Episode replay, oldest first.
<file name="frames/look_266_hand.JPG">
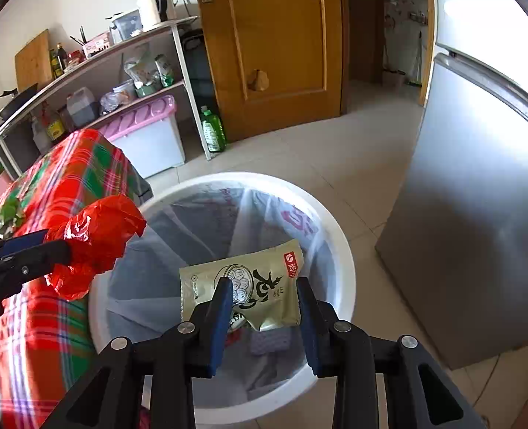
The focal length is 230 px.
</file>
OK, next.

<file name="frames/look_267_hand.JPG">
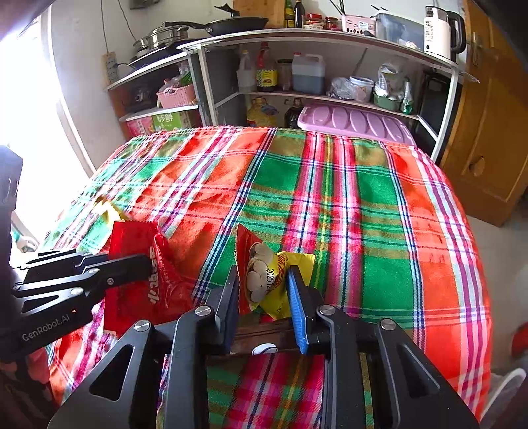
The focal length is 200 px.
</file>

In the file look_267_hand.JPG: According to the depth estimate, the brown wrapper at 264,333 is 0.10 m from the camera.
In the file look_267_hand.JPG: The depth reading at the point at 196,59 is 0.62 m.
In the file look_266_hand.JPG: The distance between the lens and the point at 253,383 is 0.16 m.
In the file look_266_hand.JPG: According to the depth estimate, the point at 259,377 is 0.19 m from the camera.
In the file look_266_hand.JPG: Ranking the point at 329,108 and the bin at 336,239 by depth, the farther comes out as the point at 329,108.
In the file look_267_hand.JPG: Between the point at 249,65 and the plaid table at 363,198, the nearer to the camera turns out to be the plaid table at 363,198.
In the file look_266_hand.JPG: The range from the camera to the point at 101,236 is 0.10 m.
